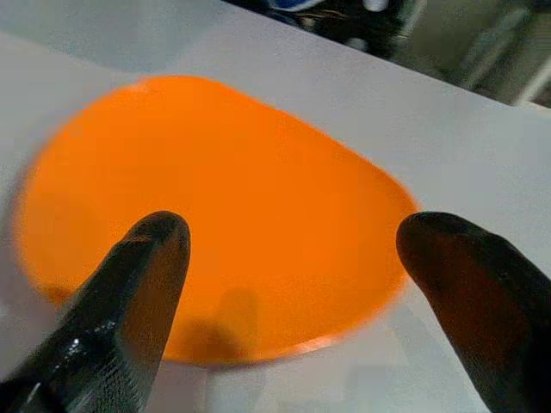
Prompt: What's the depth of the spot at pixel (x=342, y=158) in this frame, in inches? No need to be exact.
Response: 10

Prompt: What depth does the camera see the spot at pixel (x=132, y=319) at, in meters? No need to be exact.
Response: 0.06

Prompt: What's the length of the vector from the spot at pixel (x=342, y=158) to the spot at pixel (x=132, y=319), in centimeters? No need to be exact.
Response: 22

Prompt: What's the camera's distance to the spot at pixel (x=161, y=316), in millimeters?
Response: 78

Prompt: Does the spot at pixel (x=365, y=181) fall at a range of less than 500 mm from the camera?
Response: Yes.

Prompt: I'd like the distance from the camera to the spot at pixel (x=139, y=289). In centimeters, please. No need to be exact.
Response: 6

